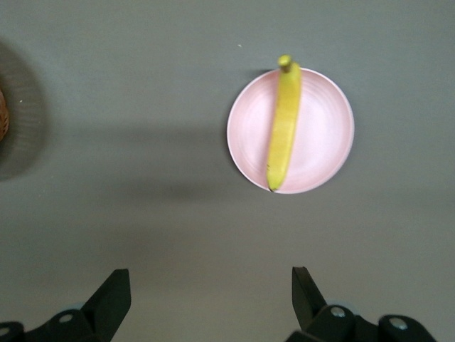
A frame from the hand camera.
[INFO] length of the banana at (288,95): 20 cm
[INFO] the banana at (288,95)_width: 4 cm
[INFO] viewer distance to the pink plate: 45 cm
